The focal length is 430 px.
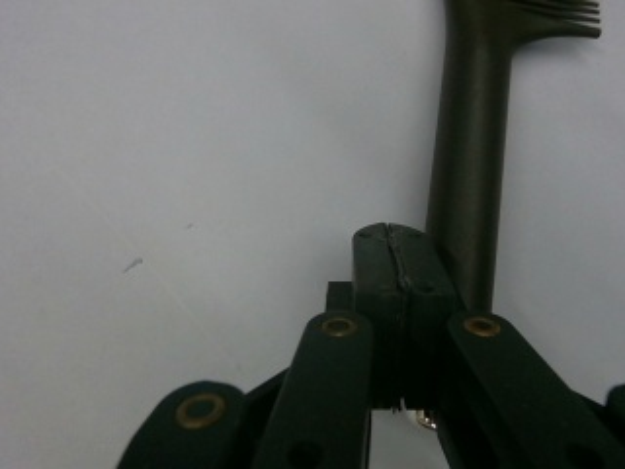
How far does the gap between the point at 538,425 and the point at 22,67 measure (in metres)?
0.163

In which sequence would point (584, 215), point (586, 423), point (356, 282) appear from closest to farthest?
point (586, 423), point (356, 282), point (584, 215)

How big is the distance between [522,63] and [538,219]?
0.158 feet

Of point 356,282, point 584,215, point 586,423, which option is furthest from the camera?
point 584,215

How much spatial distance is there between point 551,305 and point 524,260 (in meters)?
0.015

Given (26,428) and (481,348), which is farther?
(26,428)

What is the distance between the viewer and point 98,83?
134 millimetres

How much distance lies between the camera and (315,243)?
0.401 feet

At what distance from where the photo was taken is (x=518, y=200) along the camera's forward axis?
11.8 centimetres

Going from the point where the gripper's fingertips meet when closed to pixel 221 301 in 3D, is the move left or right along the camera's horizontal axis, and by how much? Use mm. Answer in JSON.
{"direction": "left", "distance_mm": 44}

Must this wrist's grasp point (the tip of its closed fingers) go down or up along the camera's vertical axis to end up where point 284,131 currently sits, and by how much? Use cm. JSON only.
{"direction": "up", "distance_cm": 3.7}

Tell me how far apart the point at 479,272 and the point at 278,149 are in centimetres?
6.8

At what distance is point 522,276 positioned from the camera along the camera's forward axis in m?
0.116

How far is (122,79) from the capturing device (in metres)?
0.134

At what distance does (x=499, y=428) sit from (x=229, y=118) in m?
0.109

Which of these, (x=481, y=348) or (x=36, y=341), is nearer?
(x=481, y=348)

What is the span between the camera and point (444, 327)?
2.80 inches

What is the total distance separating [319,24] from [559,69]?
0.245ft

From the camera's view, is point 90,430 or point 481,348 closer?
point 481,348

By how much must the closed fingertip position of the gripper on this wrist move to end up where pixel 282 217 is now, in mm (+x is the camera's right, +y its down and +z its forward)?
(-28, -11, 13)

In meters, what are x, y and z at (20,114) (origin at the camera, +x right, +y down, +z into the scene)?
(-0.087, -0.036, 0.135)

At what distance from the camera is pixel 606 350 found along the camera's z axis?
0.111 meters

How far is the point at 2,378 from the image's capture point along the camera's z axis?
0.126 m

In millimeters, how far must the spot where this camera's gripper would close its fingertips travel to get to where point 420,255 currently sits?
27

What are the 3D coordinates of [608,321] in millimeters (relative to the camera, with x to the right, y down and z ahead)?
(83, 25, 112)

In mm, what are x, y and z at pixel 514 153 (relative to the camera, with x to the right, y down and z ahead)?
(60, -24, 120)

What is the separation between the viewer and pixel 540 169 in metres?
0.119
